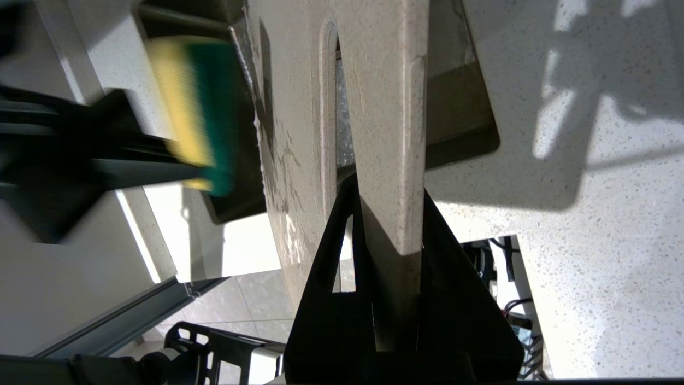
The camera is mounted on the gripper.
The estimated depth of the spot at pixel (666, 32) from the camera is thirty-two centimetres.
The photo places the spot at pixel (473, 115) at a depth of forty-six centimetres.
The spot at pixel (163, 308) lies at roughly seventy-eight centimetres from the camera.
As the crow flies, the spot at pixel (98, 220) to the spot at pixel (473, 115) is seventy-three centimetres.
